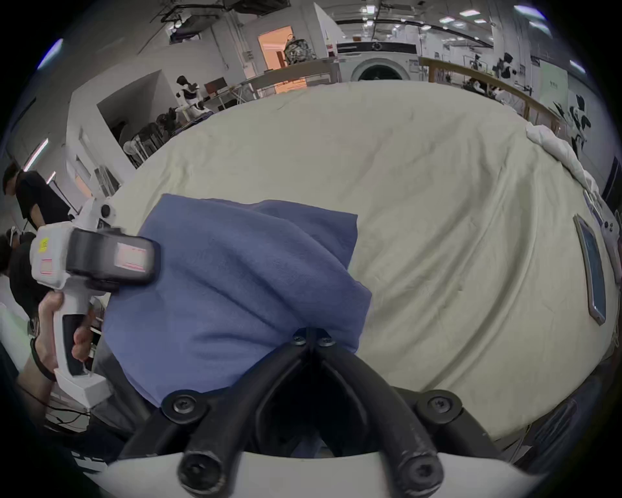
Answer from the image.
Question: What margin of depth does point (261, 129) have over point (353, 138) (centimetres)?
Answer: 11.2

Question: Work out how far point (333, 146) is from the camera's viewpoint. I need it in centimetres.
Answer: 21.9

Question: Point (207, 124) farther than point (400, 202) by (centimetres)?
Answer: 50.3

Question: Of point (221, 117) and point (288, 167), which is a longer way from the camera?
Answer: point (221, 117)

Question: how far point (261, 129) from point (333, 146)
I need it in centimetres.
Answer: 21.8

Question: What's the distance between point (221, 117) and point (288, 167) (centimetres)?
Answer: 80.1

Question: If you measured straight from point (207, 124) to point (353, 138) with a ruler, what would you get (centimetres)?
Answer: 82.2

